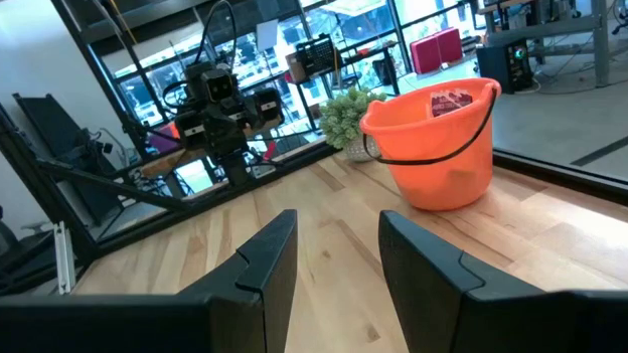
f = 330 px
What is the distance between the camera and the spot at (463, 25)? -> 396.5 cm.
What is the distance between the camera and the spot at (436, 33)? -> 393.3 cm.
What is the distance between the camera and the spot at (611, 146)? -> 183.8 cm.
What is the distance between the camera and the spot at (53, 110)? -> 315.4 cm.
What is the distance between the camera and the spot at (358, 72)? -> 386.1 cm.
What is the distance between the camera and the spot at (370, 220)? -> 45.3 cm.
